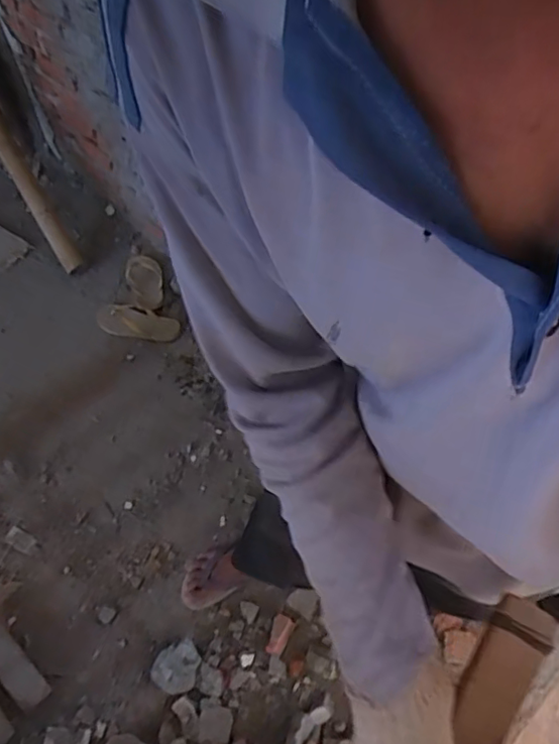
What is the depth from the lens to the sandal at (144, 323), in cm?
163.6
